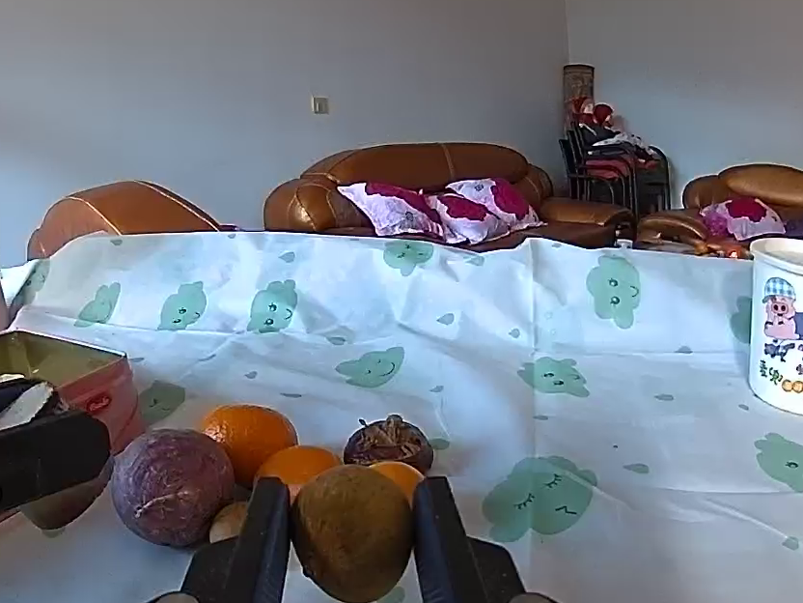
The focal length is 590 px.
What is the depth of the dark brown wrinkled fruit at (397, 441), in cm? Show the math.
Actual span ≈ 3.8 cm
Edges: (351, 436), (432, 446)
Span in the image = √((432 - 351)² + (446 - 436)²) = 82 px
Depth = focal length · actual span / span in the image = 590 · 3.8 / 82 = 27.3 cm
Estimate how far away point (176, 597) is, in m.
0.080
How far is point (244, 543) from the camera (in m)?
0.095
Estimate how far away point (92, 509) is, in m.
0.252
